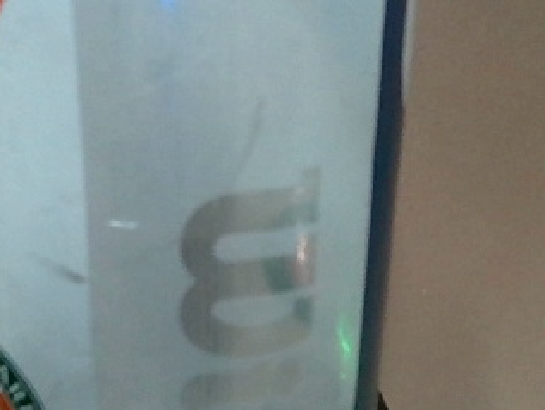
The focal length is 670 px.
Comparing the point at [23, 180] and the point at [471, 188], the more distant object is the point at [471, 188].
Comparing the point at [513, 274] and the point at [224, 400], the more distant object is the point at [513, 274].
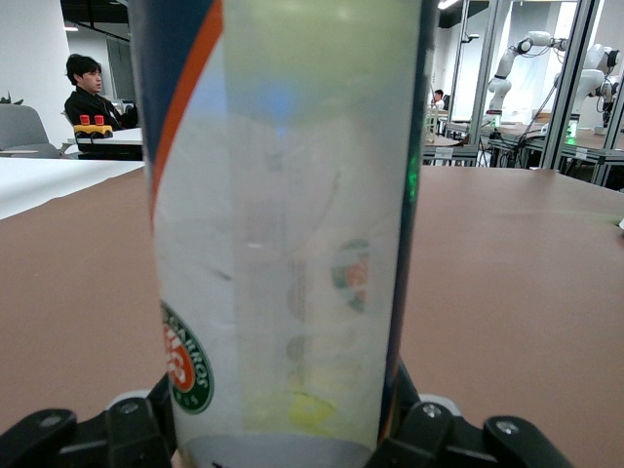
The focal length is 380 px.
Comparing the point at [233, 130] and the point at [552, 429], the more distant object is the point at [552, 429].
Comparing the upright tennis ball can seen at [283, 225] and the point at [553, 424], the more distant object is the point at [553, 424].
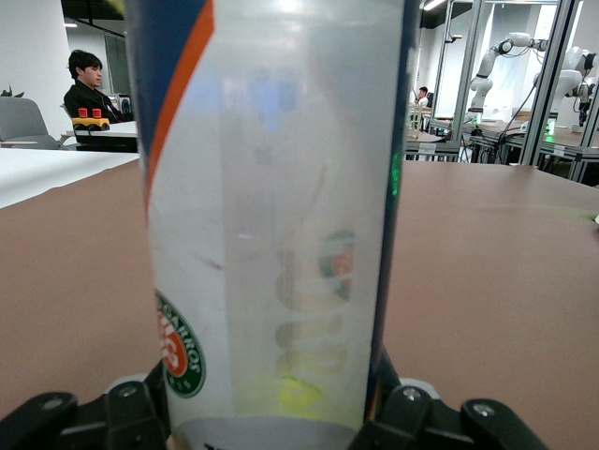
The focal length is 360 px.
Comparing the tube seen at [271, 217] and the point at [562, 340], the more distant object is the point at [562, 340].
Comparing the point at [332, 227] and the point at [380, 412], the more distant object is the point at [380, 412].
